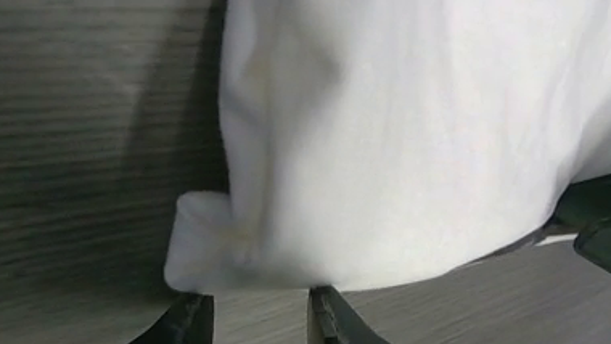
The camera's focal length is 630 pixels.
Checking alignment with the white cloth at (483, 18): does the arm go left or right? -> right
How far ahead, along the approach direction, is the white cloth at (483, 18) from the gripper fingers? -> approx. 0.054m
